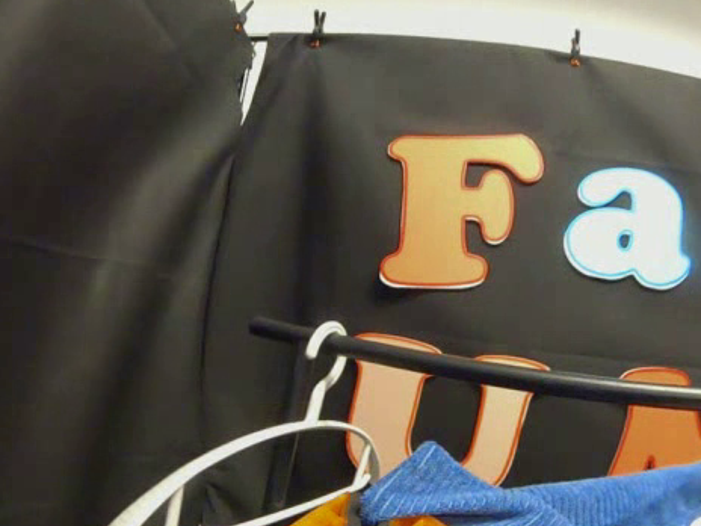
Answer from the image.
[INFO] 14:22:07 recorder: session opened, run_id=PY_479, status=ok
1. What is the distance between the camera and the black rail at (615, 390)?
25.5 cm
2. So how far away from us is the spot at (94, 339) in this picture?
57.1 cm
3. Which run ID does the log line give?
The run ID is PY_479.
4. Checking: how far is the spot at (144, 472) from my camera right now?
62.6 cm
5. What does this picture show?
Clothing on a white hanger hangs from a black rail in front of a dark sheet decorated with large colourful cut-out letters.
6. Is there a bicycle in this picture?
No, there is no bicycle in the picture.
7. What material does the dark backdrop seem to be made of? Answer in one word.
Fabric
